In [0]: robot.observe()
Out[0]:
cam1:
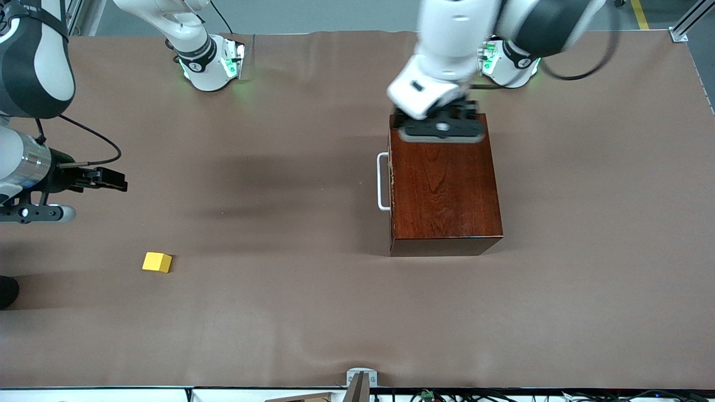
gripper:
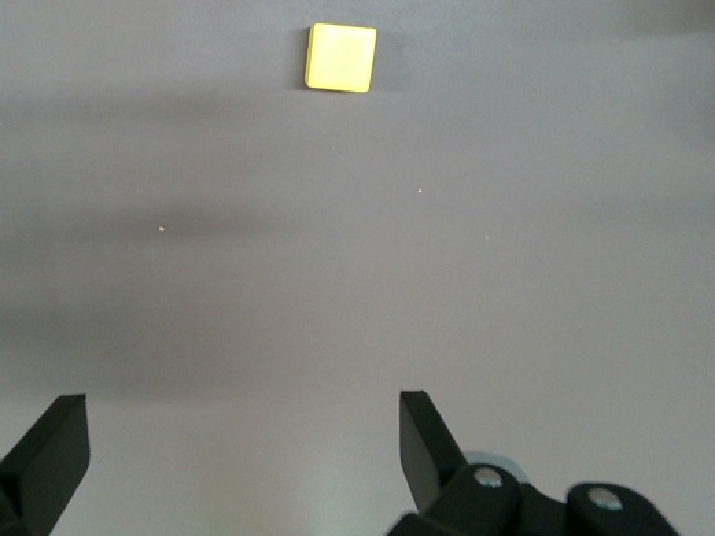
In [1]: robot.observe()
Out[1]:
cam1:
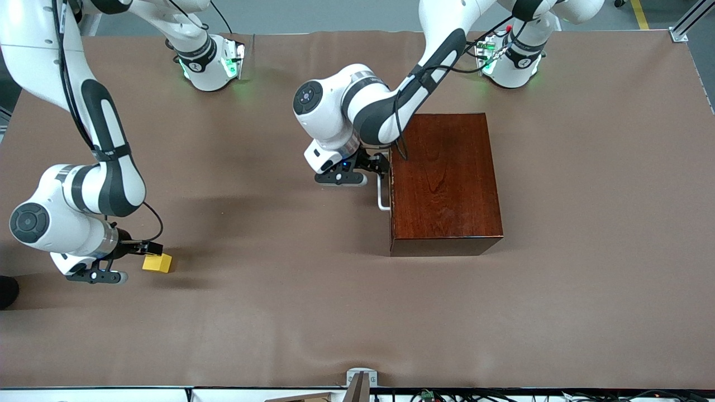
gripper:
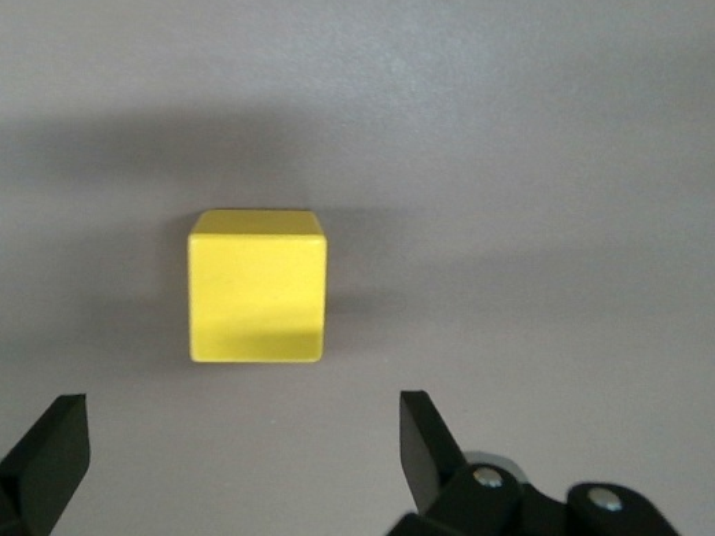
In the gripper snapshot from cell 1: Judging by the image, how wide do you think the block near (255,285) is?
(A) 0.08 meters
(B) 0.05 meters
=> B
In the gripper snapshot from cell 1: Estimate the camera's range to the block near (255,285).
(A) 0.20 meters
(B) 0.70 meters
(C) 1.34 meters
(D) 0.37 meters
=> A
